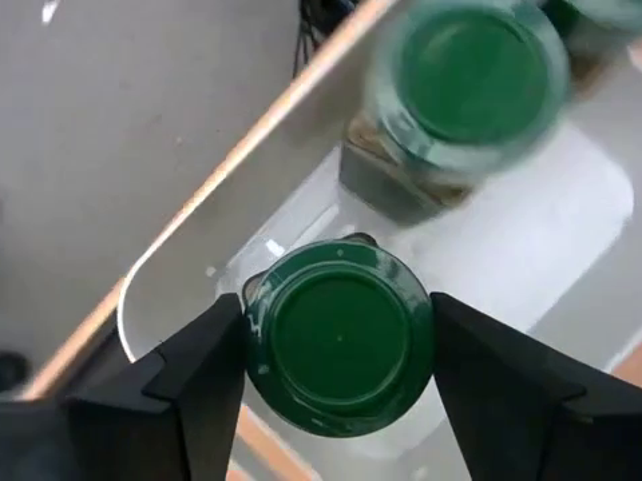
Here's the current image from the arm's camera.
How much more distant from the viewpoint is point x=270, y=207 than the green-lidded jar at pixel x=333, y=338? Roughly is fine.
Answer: Approx. 10 centimeters.
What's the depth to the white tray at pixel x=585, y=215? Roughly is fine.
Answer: Approx. 20 centimeters.
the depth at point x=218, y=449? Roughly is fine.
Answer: Approx. 8 centimeters.
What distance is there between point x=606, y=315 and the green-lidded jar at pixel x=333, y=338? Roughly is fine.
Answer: Approx. 13 centimeters.
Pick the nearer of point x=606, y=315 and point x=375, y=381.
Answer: Point x=375, y=381.
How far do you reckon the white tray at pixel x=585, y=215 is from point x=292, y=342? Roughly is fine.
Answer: Approx. 17 centimeters.
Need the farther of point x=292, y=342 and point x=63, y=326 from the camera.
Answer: Point x=63, y=326.
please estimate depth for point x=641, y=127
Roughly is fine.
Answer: Approx. 18 centimeters.
